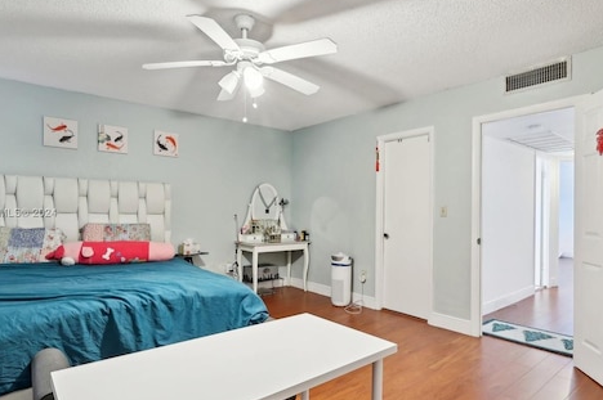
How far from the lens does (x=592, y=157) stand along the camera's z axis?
2.58 metres

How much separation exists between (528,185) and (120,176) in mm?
5217

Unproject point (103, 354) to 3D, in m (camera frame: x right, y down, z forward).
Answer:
(-1.06, 0.83, 1.86)

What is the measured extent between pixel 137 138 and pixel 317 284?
299cm

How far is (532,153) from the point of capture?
4.88m

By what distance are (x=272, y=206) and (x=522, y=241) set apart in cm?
346

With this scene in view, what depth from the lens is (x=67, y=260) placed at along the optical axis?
307 centimetres

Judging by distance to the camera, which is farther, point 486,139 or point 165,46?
point 486,139

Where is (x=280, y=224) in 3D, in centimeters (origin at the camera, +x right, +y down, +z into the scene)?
(-32, 38, 530)

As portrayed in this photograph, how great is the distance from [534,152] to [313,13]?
13.7 feet

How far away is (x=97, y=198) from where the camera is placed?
3724 millimetres

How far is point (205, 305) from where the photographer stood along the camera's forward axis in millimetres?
2169

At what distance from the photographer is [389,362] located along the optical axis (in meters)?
2.72

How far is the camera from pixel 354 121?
456 centimetres

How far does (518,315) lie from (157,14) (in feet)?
14.8

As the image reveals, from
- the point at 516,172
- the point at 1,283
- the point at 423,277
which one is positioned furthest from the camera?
the point at 516,172

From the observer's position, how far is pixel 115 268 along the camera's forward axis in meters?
3.00

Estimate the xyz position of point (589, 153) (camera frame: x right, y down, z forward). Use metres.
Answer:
(2.14, -0.34, 2.60)

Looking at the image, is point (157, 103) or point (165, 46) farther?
point (157, 103)

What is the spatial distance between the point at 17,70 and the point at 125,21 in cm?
162

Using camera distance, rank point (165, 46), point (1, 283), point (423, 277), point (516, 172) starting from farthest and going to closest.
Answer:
point (516, 172) → point (423, 277) → point (165, 46) → point (1, 283)

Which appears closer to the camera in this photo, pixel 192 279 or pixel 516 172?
pixel 192 279

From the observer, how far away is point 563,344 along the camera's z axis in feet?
9.98
